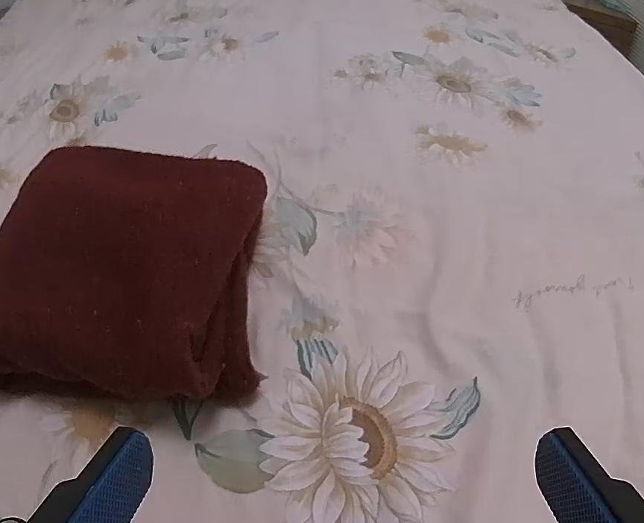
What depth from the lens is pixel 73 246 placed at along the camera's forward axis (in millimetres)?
310

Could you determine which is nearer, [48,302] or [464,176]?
[48,302]

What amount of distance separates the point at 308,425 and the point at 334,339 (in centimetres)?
7.1

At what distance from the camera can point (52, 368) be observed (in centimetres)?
26.8

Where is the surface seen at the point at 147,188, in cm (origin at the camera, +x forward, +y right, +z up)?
(34.9, -14.0, 6.0)

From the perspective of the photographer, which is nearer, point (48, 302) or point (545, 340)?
point (48, 302)

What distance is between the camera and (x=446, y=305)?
357mm

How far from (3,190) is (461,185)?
0.54m

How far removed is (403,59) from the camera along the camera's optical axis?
2.100ft

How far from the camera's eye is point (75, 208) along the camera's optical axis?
0.33 metres

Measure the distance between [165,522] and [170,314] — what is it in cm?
13.9

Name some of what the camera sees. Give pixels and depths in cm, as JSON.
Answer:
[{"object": "small bedside table", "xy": [599, 7], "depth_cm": 135.0}]

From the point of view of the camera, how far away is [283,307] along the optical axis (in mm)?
363

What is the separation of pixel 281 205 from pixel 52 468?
30.5 cm

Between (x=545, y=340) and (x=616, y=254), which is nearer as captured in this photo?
(x=545, y=340)

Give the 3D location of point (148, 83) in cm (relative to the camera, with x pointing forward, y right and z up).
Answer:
(61.1, -25.7, 26.6)

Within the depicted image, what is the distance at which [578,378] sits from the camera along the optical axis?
31.0cm

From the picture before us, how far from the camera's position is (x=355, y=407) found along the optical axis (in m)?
0.31
